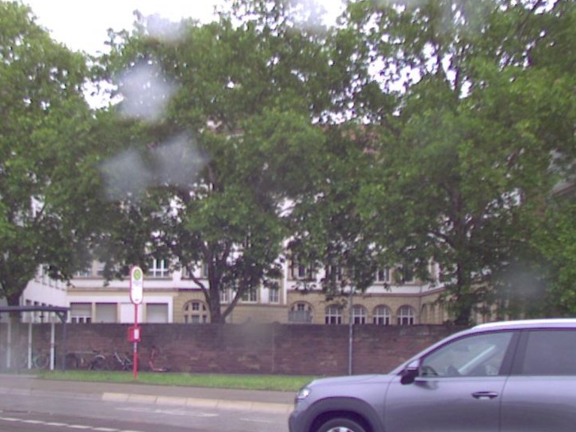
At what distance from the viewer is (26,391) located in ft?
72.8

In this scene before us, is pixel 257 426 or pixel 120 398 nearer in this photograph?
pixel 257 426

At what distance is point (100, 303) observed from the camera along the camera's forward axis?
67.7 m

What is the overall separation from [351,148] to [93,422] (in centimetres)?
2019

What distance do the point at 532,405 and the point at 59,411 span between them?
1356cm

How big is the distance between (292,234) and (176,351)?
9112mm

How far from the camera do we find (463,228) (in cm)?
3673

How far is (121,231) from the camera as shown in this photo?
3604 centimetres

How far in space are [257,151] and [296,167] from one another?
80.6 inches

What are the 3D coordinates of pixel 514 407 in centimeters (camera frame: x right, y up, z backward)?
(190, -158, -679)

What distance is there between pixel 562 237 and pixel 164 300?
139 ft

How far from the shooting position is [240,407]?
58.1 feet

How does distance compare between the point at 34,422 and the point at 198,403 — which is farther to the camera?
the point at 198,403

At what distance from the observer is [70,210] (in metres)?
31.6

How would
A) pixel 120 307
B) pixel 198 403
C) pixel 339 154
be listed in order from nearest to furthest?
pixel 198 403, pixel 339 154, pixel 120 307

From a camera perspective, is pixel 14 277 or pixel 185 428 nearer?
pixel 185 428

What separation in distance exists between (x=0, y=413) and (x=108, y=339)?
64.6 feet

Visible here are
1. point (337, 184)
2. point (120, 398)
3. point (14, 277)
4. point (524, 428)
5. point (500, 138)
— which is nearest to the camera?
point (524, 428)

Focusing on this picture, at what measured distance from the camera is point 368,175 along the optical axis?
3249cm

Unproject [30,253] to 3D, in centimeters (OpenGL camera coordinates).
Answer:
(-1327, -181, -3961)

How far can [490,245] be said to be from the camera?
35.7 metres

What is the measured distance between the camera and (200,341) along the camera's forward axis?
36289mm

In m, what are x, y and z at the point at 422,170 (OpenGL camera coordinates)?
(4.99, 1.63, -31.03)
